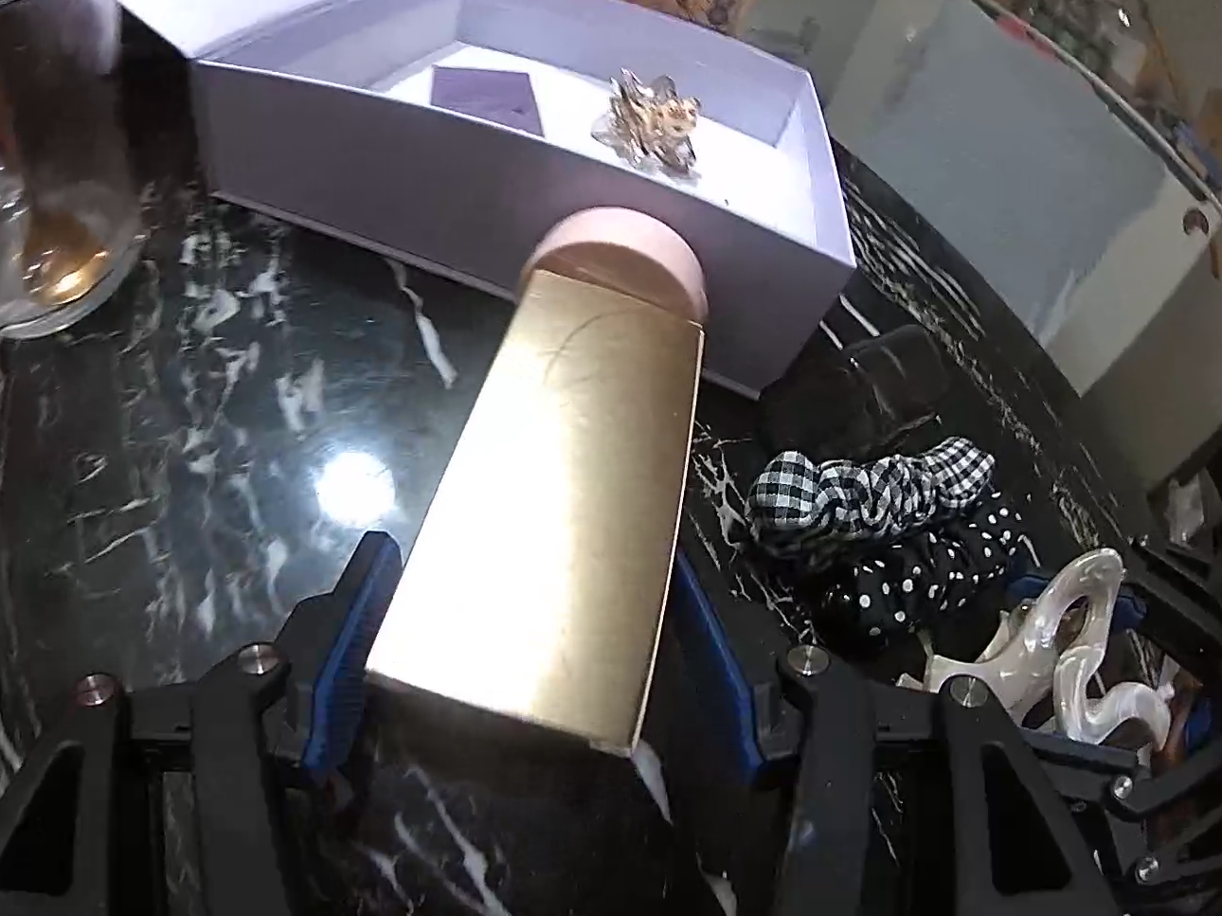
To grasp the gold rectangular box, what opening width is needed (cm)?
4.2 cm
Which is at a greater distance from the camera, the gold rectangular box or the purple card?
The purple card
